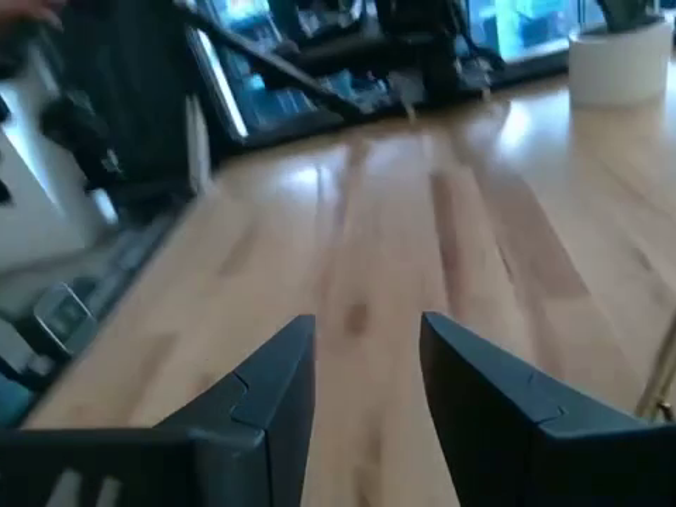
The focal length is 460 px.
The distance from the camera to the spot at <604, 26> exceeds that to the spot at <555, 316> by 23.7 centimeters.
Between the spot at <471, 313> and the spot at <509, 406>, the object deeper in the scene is the spot at <471, 313>.
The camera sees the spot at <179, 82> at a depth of 67.9 centimeters.
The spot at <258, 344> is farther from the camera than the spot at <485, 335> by 5.1 centimeters.
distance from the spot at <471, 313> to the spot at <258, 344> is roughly 15.3 centimeters
